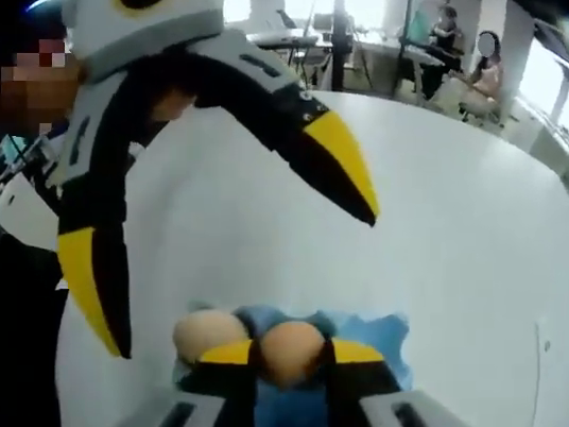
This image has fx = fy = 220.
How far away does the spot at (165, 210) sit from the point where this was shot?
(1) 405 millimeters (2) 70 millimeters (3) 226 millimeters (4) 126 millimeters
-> (3) 226 millimeters
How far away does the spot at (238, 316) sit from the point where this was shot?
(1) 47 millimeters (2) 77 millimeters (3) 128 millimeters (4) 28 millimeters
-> (3) 128 millimeters
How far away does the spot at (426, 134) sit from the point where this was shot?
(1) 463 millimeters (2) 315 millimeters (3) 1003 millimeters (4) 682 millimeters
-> (2) 315 millimeters
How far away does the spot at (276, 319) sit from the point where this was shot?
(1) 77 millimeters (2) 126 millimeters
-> (2) 126 millimeters
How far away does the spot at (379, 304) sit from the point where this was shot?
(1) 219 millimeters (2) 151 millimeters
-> (2) 151 millimeters
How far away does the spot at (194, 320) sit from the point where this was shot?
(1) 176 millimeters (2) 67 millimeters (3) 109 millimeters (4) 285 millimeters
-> (3) 109 millimeters
